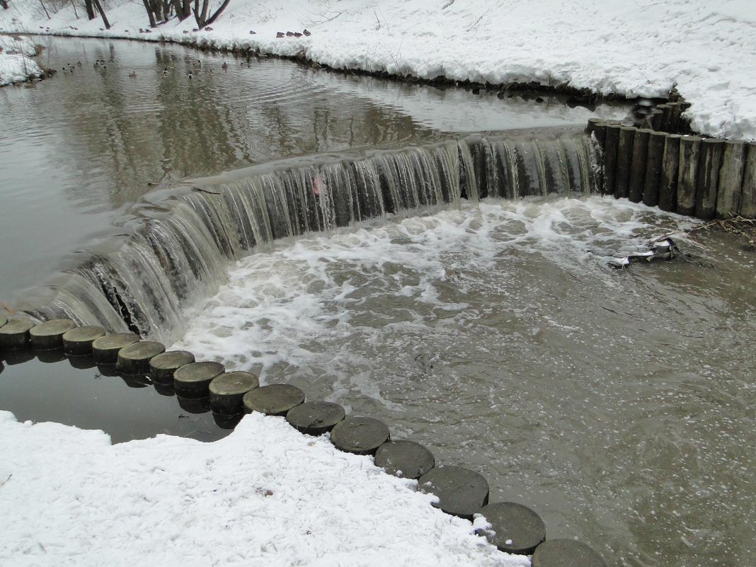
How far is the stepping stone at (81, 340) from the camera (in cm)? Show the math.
Opposite edges: (63, 334), (105, 334)
Real size ≈ 36.7 cm
Apparent size = 105 - 63 = 42 px
Focal length ≈ 600 px
Distance = focal length · real size / apparent size = 600 · 36.7 / 42 = 524.3 cm
